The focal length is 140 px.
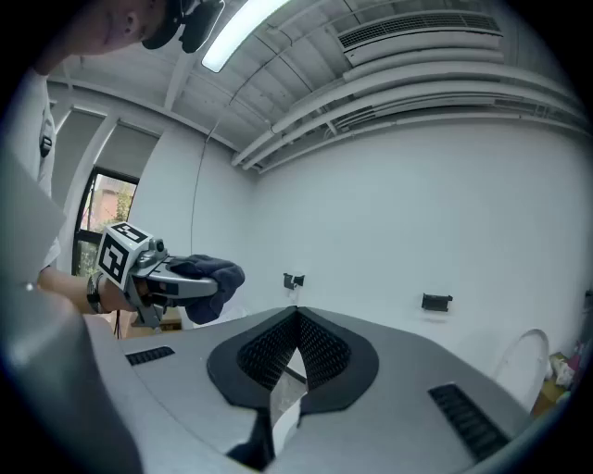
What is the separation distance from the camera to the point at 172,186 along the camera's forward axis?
1182mm

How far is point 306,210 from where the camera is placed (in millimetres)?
1360

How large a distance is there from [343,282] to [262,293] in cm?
95.7

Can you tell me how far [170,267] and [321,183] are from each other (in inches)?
53.08

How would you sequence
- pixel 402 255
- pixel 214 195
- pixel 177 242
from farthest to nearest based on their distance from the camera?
pixel 214 195
pixel 177 242
pixel 402 255

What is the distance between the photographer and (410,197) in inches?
32.08

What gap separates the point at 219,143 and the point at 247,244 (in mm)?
1509

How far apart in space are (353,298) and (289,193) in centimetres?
124.7

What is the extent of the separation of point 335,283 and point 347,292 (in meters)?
0.114

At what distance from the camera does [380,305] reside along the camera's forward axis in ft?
2.680

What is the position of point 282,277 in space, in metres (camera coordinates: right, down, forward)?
(-0.173, 0.387, 1.390)

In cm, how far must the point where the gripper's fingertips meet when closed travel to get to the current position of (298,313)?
1.1

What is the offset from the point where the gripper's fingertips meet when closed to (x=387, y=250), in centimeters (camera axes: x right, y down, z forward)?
(61.4, 2.2, 75.6)

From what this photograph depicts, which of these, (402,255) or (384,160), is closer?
(402,255)

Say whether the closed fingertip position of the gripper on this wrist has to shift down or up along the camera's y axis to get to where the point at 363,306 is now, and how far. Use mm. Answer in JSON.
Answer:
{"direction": "down", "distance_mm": 425}

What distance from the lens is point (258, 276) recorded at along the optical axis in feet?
5.316

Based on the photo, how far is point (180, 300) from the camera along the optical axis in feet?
0.527

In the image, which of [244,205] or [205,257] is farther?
[244,205]

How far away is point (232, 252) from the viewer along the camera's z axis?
1767 mm

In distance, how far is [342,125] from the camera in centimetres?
110.9

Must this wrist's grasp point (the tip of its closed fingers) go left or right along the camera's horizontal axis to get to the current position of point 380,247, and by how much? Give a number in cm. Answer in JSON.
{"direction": "right", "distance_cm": 57.6}

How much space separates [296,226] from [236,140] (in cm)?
144.1

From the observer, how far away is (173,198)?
1202 millimetres

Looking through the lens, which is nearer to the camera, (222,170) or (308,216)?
(308,216)

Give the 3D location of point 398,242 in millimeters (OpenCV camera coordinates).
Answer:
(673, 17, 826)

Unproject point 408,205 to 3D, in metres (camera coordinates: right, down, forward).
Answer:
(0.763, -0.235, 0.819)

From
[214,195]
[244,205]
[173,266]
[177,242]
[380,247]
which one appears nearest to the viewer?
[173,266]
